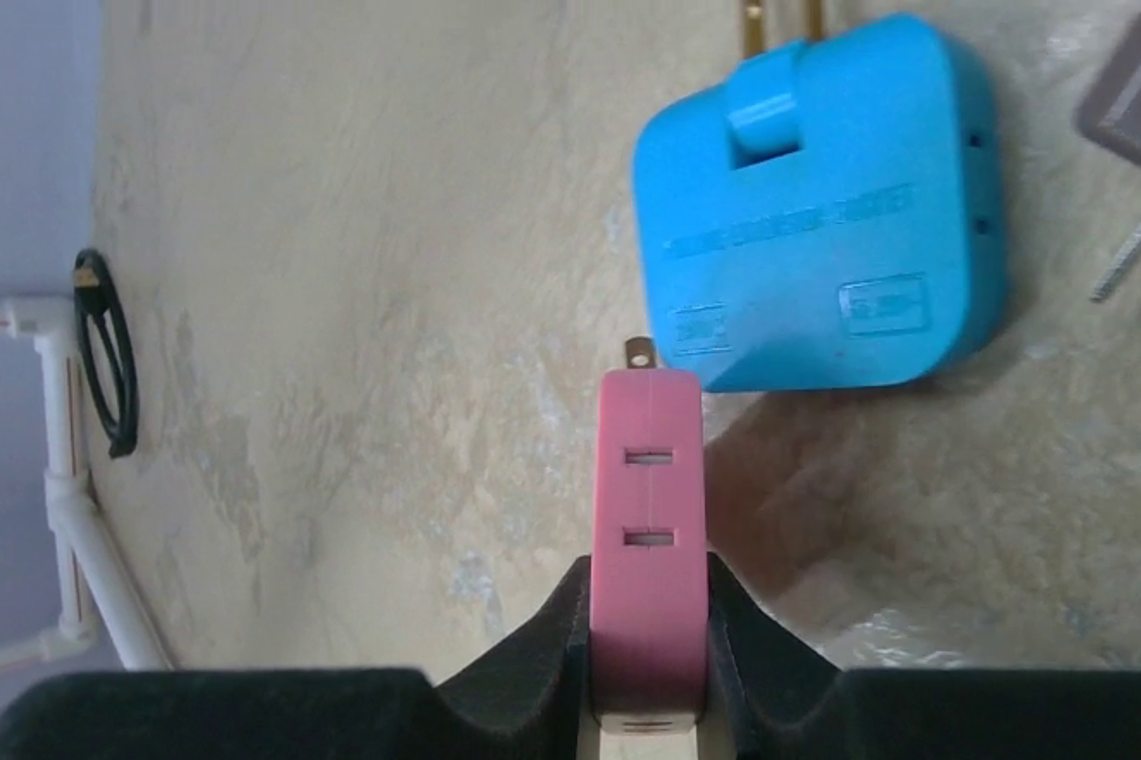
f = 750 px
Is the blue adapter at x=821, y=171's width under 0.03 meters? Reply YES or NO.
NO
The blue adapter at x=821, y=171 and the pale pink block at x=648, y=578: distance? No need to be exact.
approximately 7 centimeters
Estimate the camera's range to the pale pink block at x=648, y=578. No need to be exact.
approximately 11 centimeters
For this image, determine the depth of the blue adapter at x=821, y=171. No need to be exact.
approximately 12 centimeters
